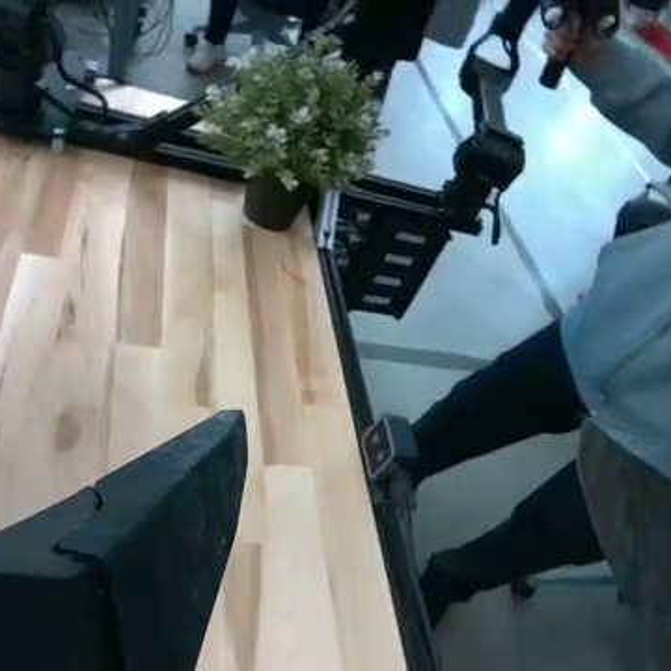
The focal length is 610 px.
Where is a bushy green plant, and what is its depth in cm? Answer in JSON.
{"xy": [293, 127], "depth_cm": 61.1}
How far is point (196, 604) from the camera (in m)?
0.084
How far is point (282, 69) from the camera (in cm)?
61.9
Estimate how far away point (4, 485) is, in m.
0.427
